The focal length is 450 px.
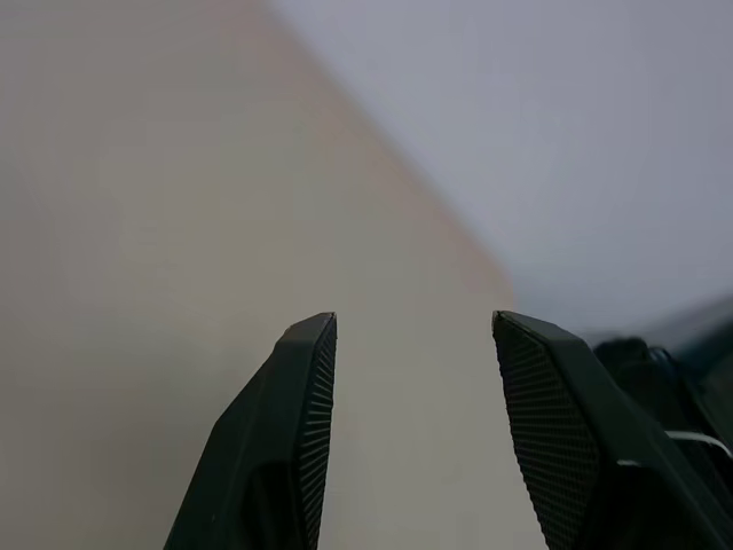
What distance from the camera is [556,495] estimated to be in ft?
0.227

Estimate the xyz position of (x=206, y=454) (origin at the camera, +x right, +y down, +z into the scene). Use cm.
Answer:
(-2.1, 2.5, 6.2)

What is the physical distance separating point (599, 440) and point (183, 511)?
5.4cm

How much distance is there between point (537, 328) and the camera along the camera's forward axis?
0.085 m

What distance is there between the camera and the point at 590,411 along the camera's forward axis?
62 mm

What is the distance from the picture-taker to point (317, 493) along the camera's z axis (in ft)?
0.242

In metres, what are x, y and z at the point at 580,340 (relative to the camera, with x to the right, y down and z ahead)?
(0.038, 0.011, 0.078)

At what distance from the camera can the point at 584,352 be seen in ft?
0.244

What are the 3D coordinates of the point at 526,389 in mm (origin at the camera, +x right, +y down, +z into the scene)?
(30, 20, 82)

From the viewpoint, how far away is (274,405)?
0.067 m

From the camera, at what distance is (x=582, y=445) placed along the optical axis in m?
0.062

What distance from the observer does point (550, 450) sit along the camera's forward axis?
71mm

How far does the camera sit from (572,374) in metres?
0.068
